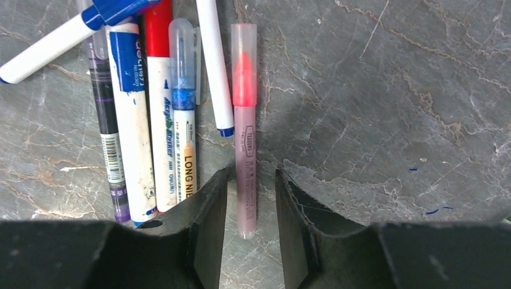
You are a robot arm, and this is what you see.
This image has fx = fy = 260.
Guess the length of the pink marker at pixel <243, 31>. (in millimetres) Around 121 millimetres, longest side.
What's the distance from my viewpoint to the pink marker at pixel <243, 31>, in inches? The depth is 5 inches.
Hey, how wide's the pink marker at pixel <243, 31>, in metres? Around 0.01 metres across.
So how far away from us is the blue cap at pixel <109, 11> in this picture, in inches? That's 4 inches.
